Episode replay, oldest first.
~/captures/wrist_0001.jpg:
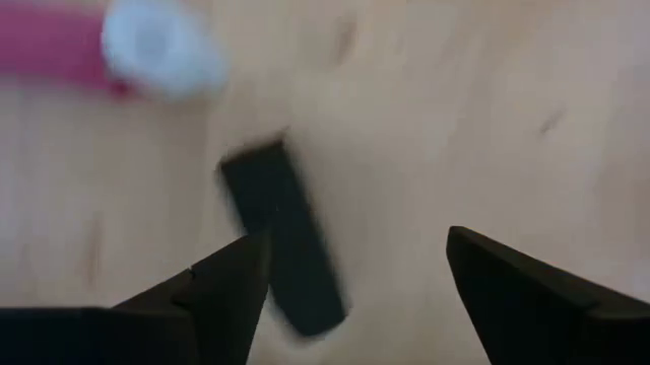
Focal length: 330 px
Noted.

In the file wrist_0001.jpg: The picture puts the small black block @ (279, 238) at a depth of 19cm.
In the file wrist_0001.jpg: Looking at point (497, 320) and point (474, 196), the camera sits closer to point (497, 320).
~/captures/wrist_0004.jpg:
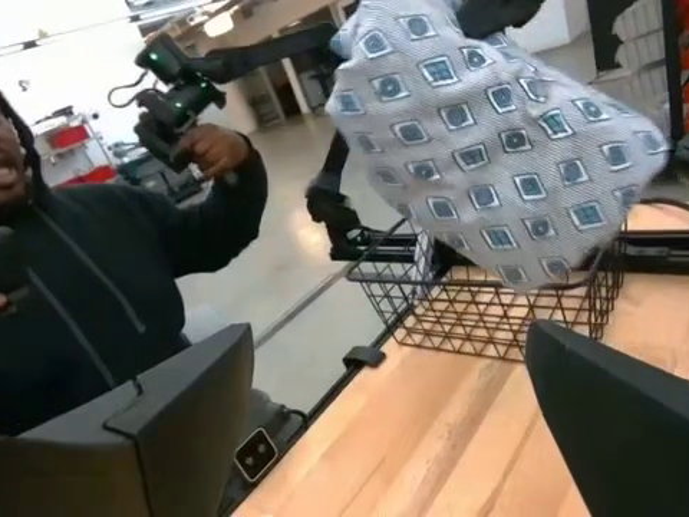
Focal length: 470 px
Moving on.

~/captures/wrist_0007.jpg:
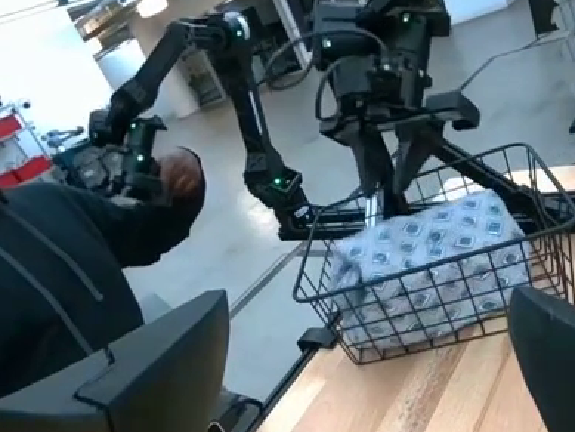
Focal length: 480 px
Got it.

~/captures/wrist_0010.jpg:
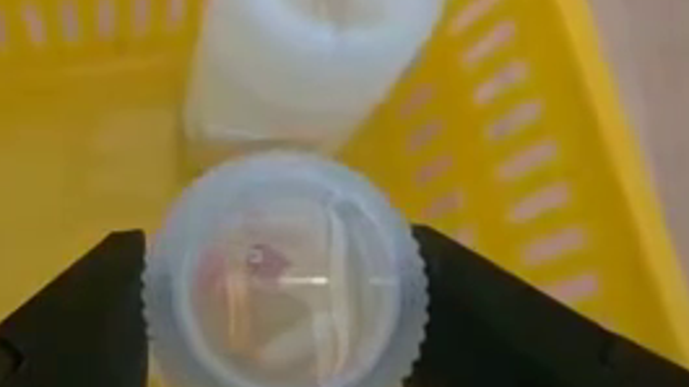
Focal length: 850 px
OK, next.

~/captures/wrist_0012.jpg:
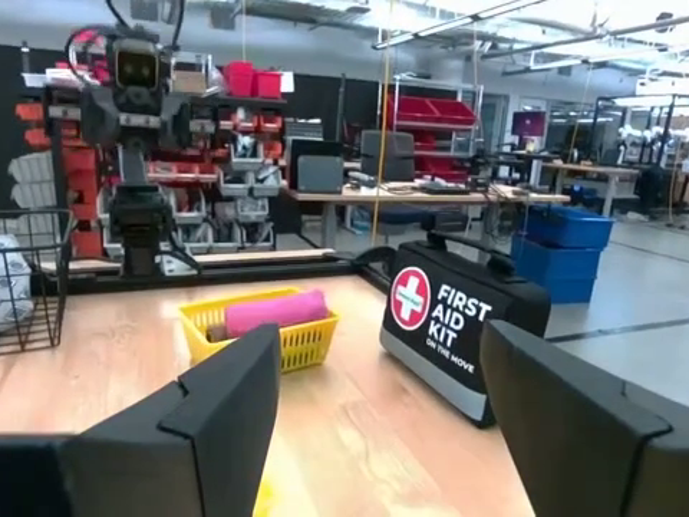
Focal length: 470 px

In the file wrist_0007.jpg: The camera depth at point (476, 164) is 64cm.
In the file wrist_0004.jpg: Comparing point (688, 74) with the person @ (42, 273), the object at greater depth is point (688, 74).
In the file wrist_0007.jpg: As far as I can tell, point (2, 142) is 437cm from the camera.
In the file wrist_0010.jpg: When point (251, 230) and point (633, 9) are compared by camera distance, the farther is point (633, 9).
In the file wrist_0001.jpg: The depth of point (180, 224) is 19cm.
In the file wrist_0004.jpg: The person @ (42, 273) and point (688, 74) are 334cm apart.
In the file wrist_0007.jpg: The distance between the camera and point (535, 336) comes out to 9cm.
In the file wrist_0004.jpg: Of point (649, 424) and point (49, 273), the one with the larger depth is point (49, 273).
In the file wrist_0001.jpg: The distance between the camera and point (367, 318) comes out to 20cm.
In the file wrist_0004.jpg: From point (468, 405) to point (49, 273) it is 54cm.
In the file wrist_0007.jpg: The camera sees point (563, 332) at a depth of 8cm.
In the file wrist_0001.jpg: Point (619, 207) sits 19cm from the camera.
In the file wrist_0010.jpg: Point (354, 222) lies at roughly 10cm from the camera.
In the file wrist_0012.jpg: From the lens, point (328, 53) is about 499cm away.
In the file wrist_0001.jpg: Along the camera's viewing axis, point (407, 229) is 19cm out.
